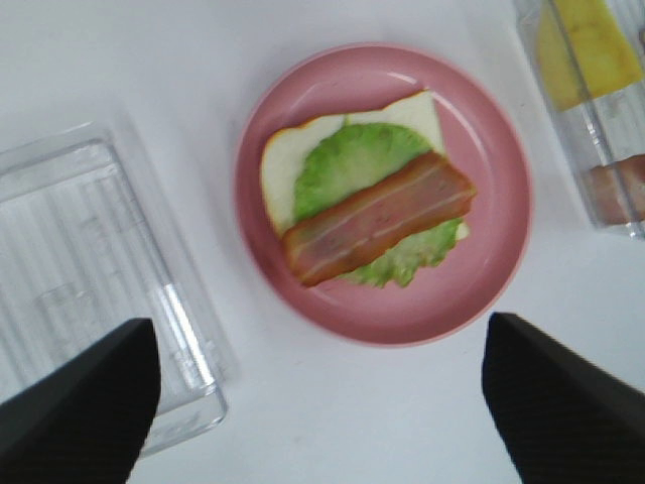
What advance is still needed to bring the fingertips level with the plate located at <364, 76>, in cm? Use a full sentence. Depth-wise, along the approach, the plate located at <364, 76> lies in front of the fingers by 26.4cm.
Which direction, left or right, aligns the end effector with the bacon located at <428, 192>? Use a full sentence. Relative to the end effector, the bacon located at <428, 192> falls on the right.
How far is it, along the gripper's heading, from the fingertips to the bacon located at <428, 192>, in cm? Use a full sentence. Along where the gripper points, the separation between its tips and the bacon located at <428, 192> is 21.6cm.
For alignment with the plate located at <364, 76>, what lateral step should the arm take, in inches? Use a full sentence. The lateral offset of the plate located at <364, 76> from the gripper fingertips is 1.4in to the right.
